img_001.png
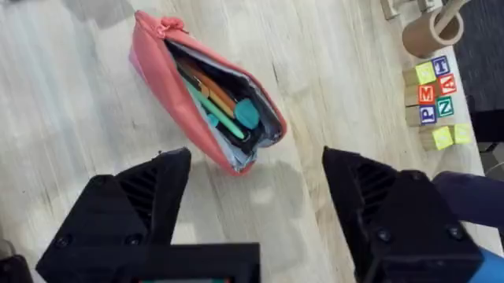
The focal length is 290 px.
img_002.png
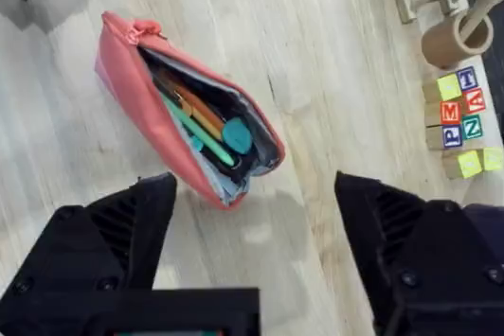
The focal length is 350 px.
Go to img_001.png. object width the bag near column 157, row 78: 9.1 centimeters
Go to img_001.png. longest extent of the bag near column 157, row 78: 20.9 centimeters
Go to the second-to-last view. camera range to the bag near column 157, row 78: 33.0 centimeters
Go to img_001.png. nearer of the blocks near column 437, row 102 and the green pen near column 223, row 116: the green pen
